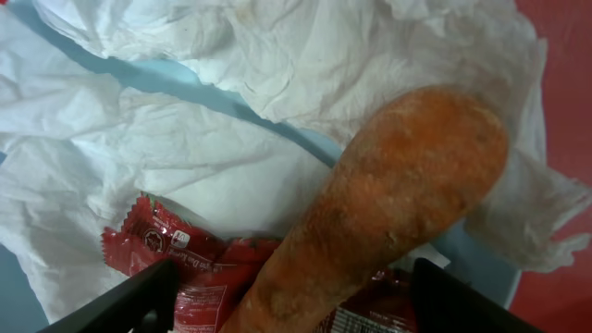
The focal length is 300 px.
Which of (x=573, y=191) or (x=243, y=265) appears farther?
(x=243, y=265)

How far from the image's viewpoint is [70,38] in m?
0.088

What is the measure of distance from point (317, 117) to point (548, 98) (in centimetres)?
8.7

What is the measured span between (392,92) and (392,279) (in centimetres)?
6.4

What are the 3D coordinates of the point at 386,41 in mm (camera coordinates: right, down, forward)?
(24, -34, 81)

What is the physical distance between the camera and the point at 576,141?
11.2 cm

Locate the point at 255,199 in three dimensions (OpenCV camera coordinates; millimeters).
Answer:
(-15, 12, 110)

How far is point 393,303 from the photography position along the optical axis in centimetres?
10.3

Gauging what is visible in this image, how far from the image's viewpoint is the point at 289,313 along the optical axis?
0.290 feet

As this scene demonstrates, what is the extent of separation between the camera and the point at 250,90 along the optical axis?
99 mm

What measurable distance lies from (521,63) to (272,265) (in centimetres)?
8.9

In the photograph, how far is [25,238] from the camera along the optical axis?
0.100 metres

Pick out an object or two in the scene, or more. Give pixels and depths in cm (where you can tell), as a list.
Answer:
- orange carrot [398, 203]: 7.4 cm
- red printed wrapper [177, 254]
- crumpled white tissue [186, 139]: 10.4 cm

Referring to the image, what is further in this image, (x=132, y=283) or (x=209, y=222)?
(x=209, y=222)

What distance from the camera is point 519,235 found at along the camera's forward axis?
8.6 cm

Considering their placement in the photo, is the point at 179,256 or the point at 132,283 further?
the point at 179,256

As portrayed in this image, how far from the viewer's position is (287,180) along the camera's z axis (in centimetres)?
10.9

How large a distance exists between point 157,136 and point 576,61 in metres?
0.151
